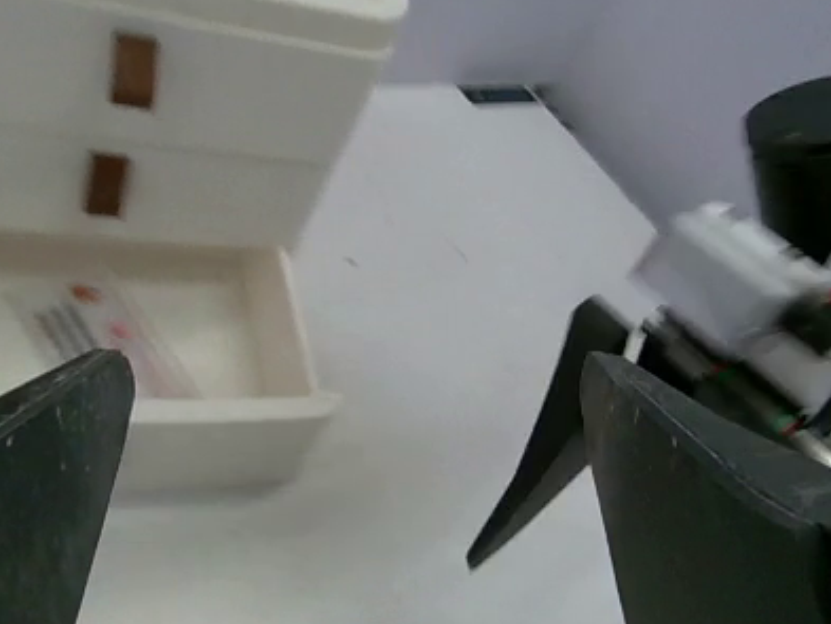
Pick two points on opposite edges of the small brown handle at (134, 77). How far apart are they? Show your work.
Actual span ≈ 3.5 cm
Edges: (133, 106), (136, 34)
Apparent span = √((136 - 133)² + (106 - 34)²) = 72 px
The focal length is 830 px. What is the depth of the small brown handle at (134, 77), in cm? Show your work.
Distance = focal length · actual span / apparent span = 830 · 3.5 / 72 = 40.3 cm
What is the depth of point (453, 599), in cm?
51.6
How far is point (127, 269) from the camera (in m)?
0.58
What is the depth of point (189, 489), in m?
0.51
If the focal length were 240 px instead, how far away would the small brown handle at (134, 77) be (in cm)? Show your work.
Distance = focal length · actual span / apparent span = 240 · 3.5 / 72 = 11.7 cm
